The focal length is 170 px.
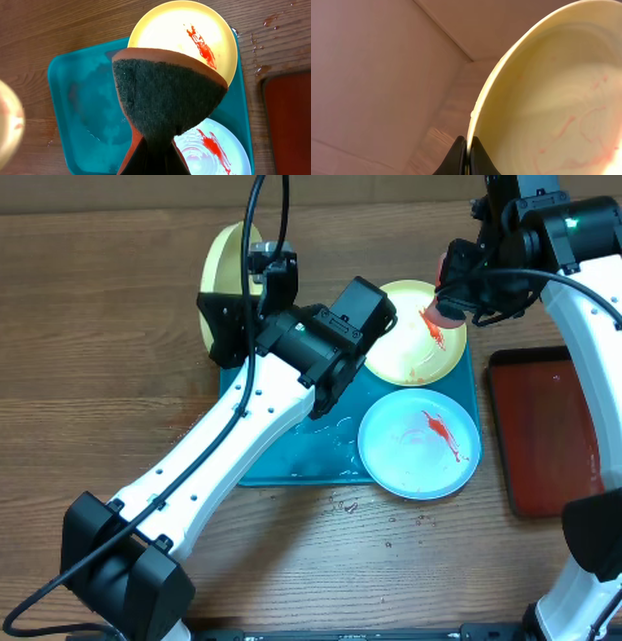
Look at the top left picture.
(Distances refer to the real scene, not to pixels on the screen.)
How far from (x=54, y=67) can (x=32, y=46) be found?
0.101 m

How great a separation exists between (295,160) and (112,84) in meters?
0.354

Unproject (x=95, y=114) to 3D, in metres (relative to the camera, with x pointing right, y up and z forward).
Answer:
(-0.137, -0.063, 0.392)

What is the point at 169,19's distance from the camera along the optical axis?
0.290m

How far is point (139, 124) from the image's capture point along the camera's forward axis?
0.083 m

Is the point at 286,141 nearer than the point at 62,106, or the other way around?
the point at 286,141

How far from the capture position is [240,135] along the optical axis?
29.5 centimetres

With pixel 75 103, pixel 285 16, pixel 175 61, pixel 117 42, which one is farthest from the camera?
pixel 75 103

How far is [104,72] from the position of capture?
369mm

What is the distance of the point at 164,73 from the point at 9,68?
1.860ft

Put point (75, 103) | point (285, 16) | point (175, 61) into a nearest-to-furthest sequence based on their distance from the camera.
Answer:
point (175, 61), point (285, 16), point (75, 103)

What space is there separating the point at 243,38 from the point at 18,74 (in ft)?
1.806

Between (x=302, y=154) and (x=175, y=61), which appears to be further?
(x=302, y=154)

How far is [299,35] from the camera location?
0.834ft

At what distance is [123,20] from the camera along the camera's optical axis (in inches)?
13.48

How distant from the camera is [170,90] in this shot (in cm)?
7.8

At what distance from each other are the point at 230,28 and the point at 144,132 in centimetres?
26.7

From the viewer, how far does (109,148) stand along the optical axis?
1.283 feet

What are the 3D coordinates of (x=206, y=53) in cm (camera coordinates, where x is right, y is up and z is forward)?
(8.6, 5.9, 28.7)

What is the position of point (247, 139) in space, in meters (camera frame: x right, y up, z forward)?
(0.155, -0.087, 0.287)

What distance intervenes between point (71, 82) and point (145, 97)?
0.376 m

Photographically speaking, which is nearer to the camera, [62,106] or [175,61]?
[175,61]

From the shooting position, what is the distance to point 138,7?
329mm
